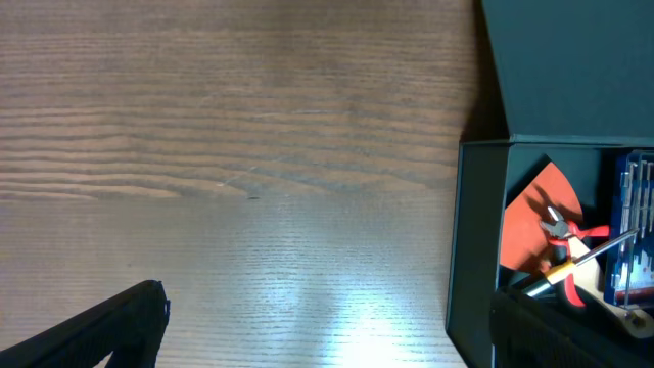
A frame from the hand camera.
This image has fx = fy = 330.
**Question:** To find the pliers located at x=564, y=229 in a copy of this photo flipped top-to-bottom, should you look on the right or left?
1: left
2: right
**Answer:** 2

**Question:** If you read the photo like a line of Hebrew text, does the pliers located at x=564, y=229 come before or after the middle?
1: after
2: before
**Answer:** 2

